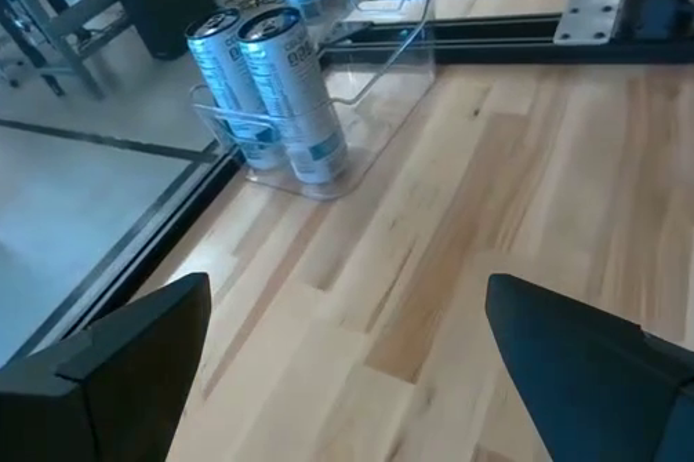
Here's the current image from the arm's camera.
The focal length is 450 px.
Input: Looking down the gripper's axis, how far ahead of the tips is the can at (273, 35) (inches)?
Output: Roughly 10.8 inches.
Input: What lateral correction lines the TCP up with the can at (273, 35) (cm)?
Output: It comes to 4.3 centimetres left.
